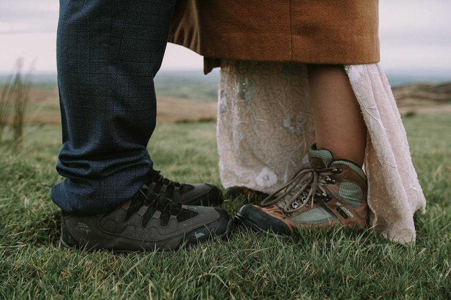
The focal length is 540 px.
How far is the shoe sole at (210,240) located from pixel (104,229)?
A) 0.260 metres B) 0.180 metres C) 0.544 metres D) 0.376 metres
B)
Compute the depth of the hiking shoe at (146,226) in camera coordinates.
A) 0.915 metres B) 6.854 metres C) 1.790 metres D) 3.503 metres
A)
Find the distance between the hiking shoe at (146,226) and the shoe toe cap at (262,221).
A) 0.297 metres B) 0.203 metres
B)
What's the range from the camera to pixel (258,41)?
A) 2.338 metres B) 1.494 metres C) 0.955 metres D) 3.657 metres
C)
